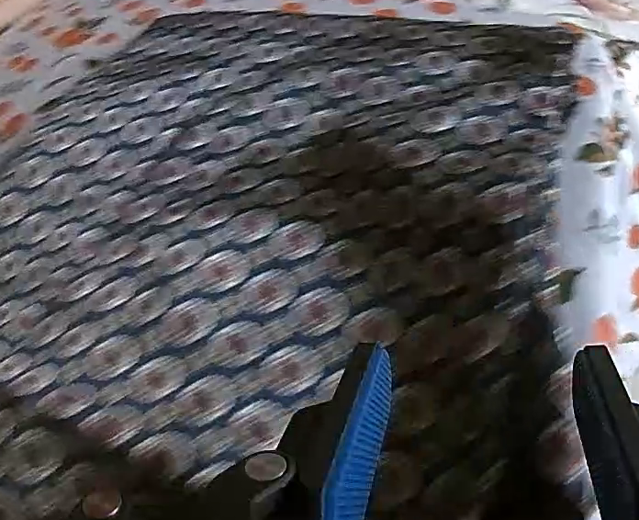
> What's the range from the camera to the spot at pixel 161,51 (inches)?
It's 12.4 inches away.
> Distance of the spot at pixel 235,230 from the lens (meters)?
I'd say 0.202 meters.
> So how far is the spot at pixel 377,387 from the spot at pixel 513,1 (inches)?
About 40.9 inches apart.
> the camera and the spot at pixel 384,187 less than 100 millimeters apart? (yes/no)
No
